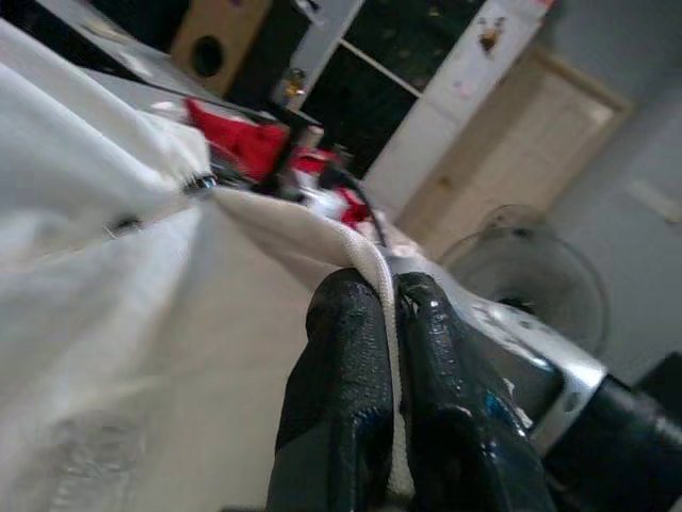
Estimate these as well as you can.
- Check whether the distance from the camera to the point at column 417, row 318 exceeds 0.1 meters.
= no
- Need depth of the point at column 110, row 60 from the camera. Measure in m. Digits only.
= 0.895
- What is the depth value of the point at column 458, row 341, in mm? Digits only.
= 69
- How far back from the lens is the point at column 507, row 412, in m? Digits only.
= 0.060
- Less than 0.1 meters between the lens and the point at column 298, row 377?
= yes
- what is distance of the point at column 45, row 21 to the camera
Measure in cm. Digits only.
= 90.8
